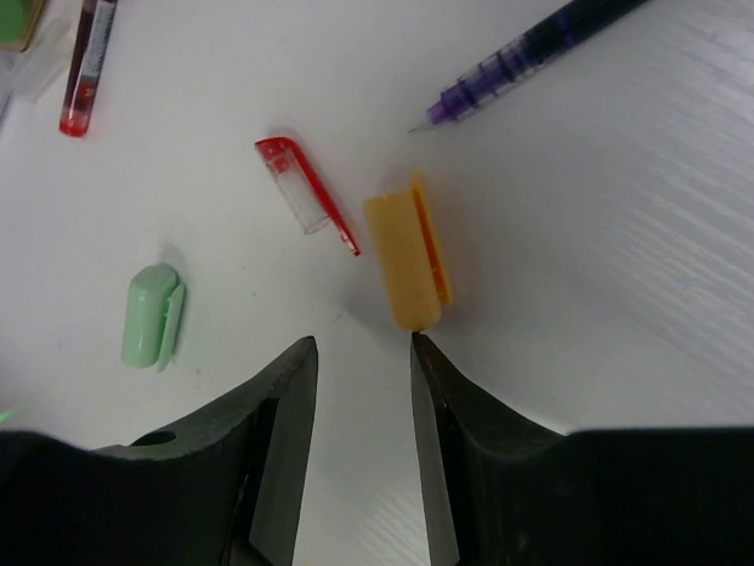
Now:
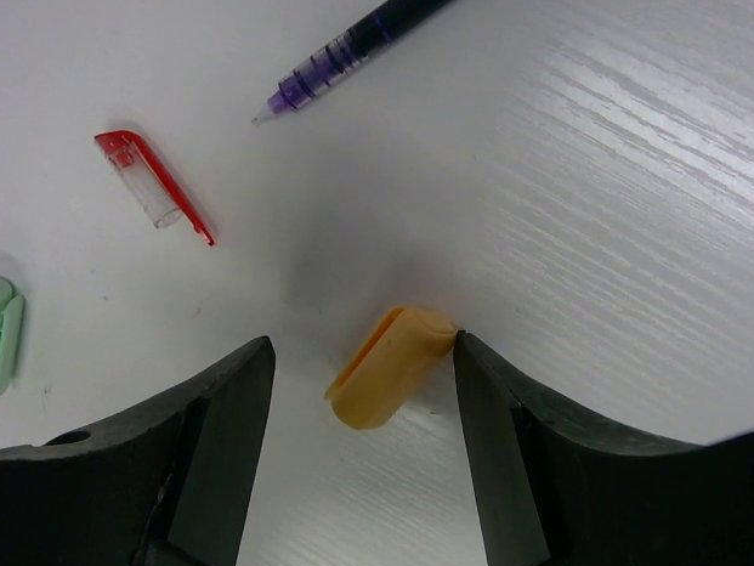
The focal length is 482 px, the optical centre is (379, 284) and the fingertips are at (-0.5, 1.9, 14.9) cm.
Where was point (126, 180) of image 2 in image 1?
[281, 185]
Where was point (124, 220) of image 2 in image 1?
[276, 223]
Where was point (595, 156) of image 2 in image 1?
out of view
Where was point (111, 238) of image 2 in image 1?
[262, 239]
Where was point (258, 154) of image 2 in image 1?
[411, 166]
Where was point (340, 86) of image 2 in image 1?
[508, 96]
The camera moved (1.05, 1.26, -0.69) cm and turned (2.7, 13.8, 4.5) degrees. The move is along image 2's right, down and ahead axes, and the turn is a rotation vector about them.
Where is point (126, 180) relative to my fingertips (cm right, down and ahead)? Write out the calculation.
Same point in image 1: (281, 185)
Lens distortion: small
Corrected for the turn = (281, 185) rotated by (-2.7, -13.8, -4.5) degrees = (145, 215)
Shift in y = 215 - 180 = 35 px
Pixels from centre = 215 - 284 = -69 px
Depth = (focal length * move down - pixels from centre * move ahead) / shift = (482 * 1.26 - (-69) * (-0.69)) / 35 = (607.32 - 47.61) / 35 = 559.71 / 35 = 16.0 cm
Right of the camera = (x - centre x) * depth / focal length = (126 - 379) * 16.0 / 482 = -8.4 cm
Down from the camera = (y - centre y) * depth / focal length = (180 - 284) * 16.0 / 482 = -3.5 cm
Offset = (right, down, depth) - fingertips = (-8.4, -3.5, 16.0) - (-0.5, 1.9, 14.9) = (-7.9, -5.4, 1.1) cm
Would the fingertips close on that exact spot? no
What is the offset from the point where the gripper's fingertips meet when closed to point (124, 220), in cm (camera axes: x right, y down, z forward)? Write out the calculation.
Same point in image 1: (276, 223)
Lens distortion: small
Corrected for the turn = (276, 223) rotated by (-2.7, -13.8, -4.5) degrees = (142, 255)
Shift in y = 255 - 220 = 35 px
Pixels from centre = 255 - 284 = -29 px
Depth = (focal length * move down - pixels from centre * move ahead) / shift = (482 * 1.26 - (-29) * (-0.69)) / 35 = (607.32 - 20.01) / 35 = 587.31 / 35 = 16.8 cm
Right of the camera = (x - centre x) * depth / focal length = (124 - 379) * 16.8 / 482 = -8.9 cm
Down from the camera = (y - centre y) * depth / focal length = (220 - 284) * 16.8 / 482 = -2.2 cm
Offset = (right, down, depth) - fingertips = (-8.9, -2.2, 16.8) - (-0.5, 1.9, 14.9) = (-8.4, -4.1, 1.9) cm
Would the fingertips close on that exact spot? no
